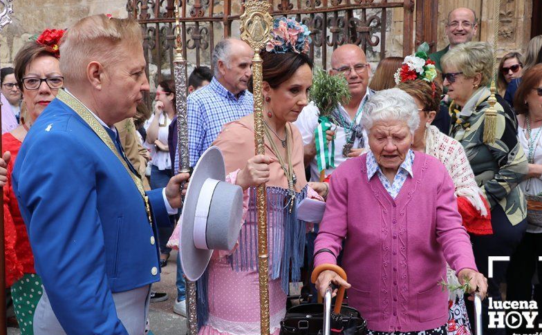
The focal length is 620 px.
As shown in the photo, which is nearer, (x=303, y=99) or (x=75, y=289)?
(x=75, y=289)

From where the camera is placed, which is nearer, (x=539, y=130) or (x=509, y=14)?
(x=539, y=130)

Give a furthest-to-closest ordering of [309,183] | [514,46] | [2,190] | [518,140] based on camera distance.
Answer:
[514,46]
[518,140]
[309,183]
[2,190]

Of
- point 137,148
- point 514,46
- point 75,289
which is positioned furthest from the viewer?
point 514,46

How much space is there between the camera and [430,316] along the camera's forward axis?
297 centimetres

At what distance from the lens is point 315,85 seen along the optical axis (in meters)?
4.15

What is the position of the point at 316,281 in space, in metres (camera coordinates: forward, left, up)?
(2.73, -0.20, -0.50)

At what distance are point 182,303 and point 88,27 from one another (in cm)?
365

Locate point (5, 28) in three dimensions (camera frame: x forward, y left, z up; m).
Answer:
(11.30, 4.82, 2.52)

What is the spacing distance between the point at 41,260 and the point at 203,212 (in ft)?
2.55

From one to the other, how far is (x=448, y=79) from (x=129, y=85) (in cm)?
305

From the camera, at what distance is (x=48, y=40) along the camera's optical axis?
3.01 m

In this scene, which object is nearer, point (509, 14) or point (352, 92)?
point (352, 92)

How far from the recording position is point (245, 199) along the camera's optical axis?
2928 mm

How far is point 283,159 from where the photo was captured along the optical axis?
3121 mm

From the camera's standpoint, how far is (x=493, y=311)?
14.2 ft

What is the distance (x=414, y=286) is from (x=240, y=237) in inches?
33.3

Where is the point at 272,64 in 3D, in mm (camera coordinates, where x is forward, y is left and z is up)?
(3056, -8, 505)

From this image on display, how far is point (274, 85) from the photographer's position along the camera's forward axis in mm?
3054

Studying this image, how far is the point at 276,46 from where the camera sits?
3.06 meters

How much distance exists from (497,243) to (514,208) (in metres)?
0.27

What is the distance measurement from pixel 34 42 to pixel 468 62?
294cm

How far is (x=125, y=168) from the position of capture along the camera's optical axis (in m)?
2.21
